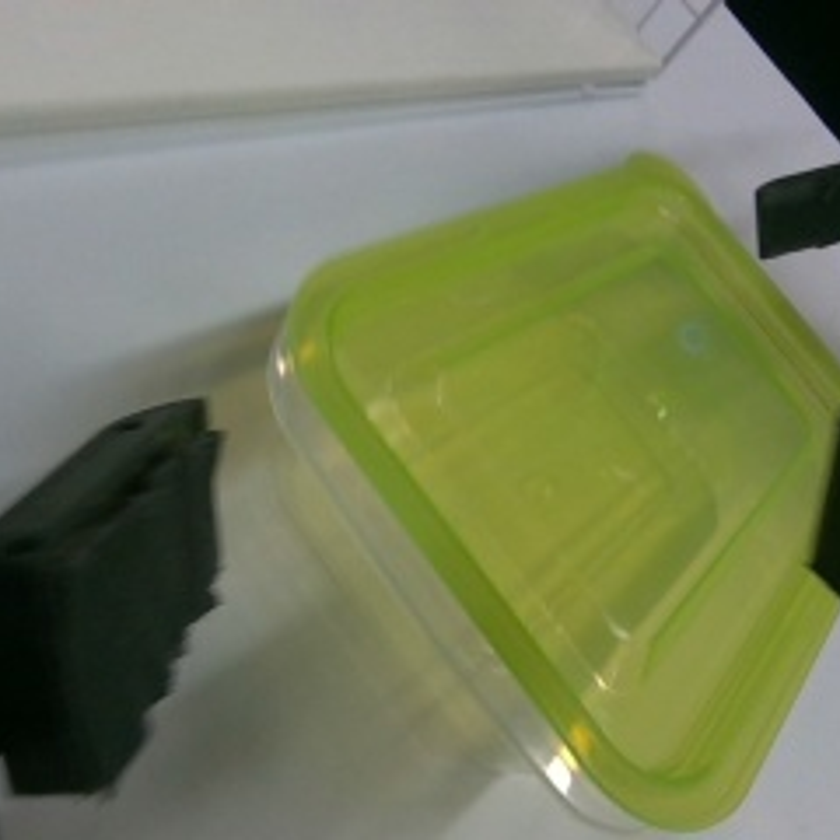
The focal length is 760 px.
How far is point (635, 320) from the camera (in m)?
0.248
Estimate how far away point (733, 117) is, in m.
0.394
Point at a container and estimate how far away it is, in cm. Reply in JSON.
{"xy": [558, 386], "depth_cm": 22.1}
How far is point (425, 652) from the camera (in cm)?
16.0
